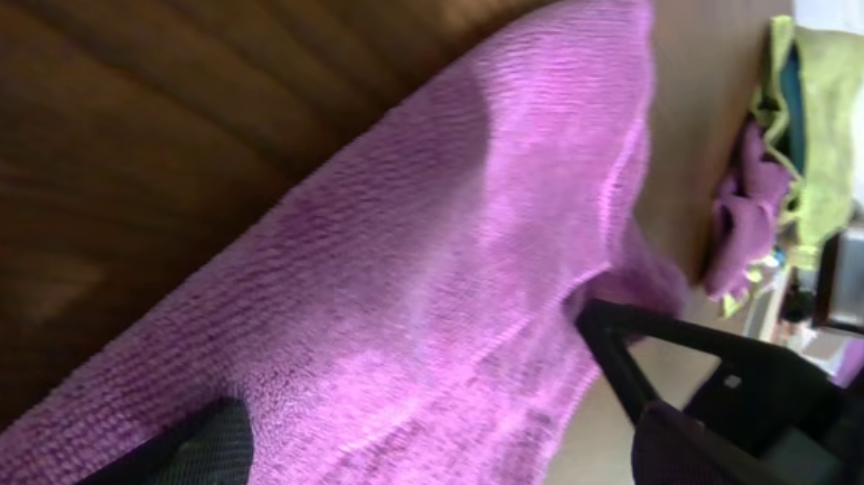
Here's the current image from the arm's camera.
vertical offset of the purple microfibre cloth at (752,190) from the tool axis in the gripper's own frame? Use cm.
Down: 7 cm.
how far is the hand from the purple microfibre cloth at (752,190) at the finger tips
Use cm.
42 cm.
